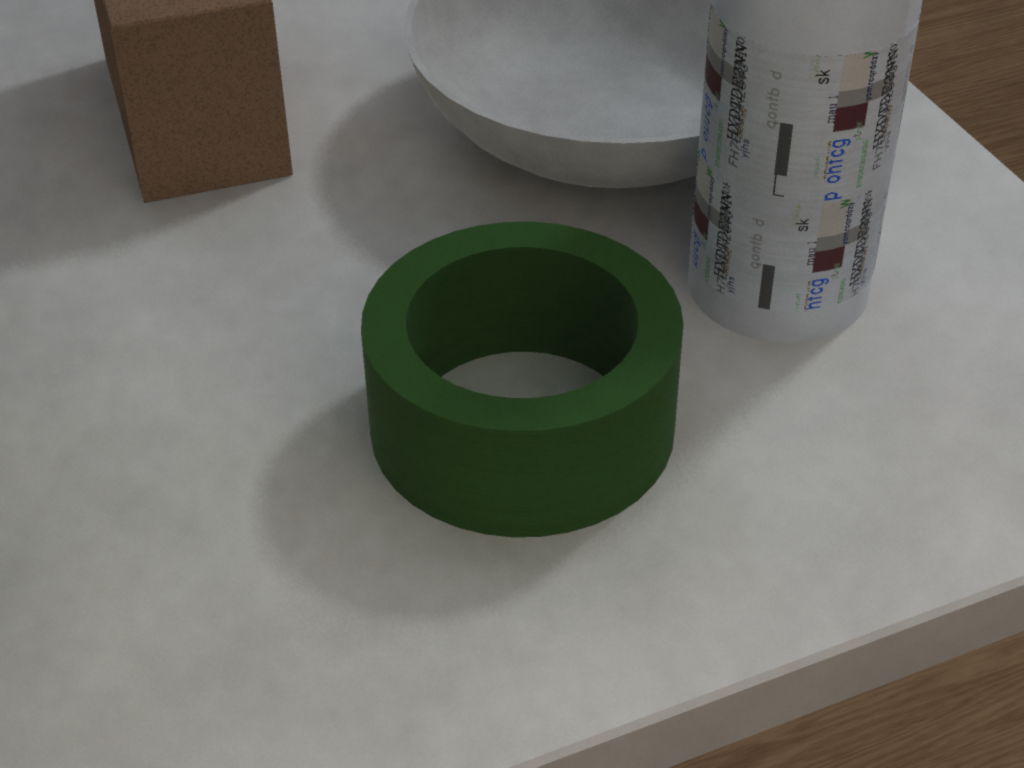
**Question:** How far apart, point to point, are the bowl located at <569, 83> and the box located at <197, 92>? Answer in mm. Digits only.
**Answer:** 170

**Question:** Now find how far pixel <203, 286> is from pixel <809, 133>. Answer in mm. Digits only.
**Answer:** 236

**Question:** Depth reading at the bowl located at <569, 83>? Answer in mm. Digits only.
**Answer:** 726

**Question:** What's the depth to the box located at <197, 92>? Answer in mm. Digits only.
**Answer:** 644

**Question:** Estimate depth: pixel <809, 133>. Answer in mm. Digits only.
**Answer:** 543

**Question:** Which would the camera see as farther away: pixel <587, 341> or pixel <283, 26>?
**Answer:** pixel <283, 26>

